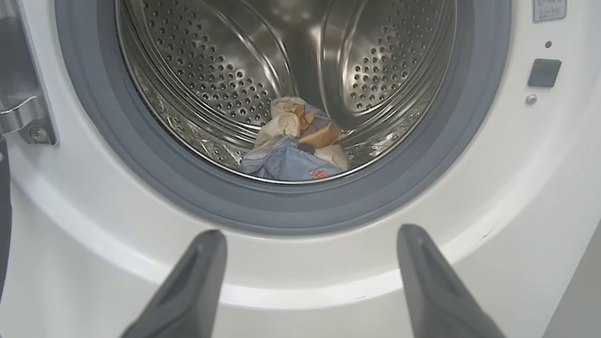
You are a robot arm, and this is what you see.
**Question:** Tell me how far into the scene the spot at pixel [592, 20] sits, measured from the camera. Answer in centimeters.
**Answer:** 30.4 centimeters

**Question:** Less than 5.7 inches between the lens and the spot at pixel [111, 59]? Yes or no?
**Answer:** no

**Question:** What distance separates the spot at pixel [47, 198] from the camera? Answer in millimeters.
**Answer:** 370 millimeters

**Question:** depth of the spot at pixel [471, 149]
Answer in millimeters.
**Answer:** 368 millimeters

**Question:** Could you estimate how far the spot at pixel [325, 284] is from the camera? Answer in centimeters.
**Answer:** 43.7 centimeters

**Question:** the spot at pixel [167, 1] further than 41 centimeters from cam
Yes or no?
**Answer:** yes

